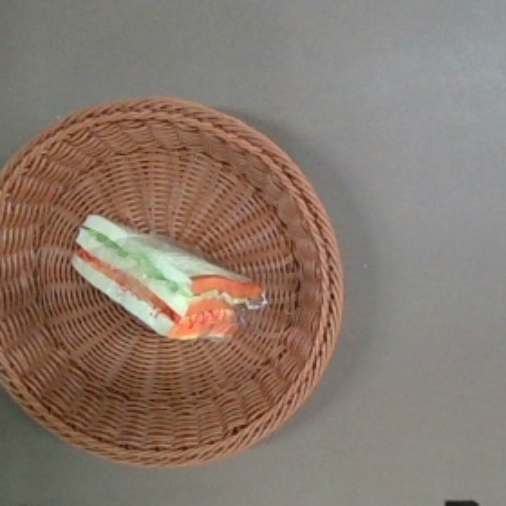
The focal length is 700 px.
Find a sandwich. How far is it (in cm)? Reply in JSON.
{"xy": [163, 281], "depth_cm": 48.7}
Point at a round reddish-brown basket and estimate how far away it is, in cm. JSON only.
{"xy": [46, 337], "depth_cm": 58.8}
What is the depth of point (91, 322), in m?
0.592
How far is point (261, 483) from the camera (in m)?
0.637
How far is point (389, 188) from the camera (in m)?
0.593
